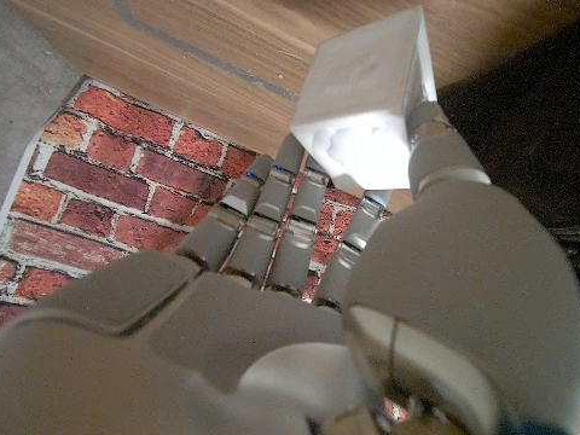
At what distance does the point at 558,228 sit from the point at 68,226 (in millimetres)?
722

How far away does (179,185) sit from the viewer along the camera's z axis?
603mm

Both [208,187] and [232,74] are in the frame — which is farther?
[208,187]

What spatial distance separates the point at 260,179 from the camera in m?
0.136

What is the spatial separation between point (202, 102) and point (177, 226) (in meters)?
0.258

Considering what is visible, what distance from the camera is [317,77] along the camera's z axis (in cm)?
12.7

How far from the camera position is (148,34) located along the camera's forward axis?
1.149 ft

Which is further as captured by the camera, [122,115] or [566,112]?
[122,115]

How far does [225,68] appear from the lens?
1.123 feet

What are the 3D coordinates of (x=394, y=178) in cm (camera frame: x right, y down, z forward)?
(5.1, -1.7, 12.5)

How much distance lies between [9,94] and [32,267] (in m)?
0.283

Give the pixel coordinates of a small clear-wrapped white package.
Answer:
(364, 103)

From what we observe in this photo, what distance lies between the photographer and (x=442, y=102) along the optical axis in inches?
8.85

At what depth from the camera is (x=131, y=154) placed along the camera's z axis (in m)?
0.590

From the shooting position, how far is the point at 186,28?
12.03 inches

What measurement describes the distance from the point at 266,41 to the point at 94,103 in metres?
0.474

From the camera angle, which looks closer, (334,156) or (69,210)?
(334,156)

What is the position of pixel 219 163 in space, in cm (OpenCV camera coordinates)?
(-15.0, -10.7, 61.2)
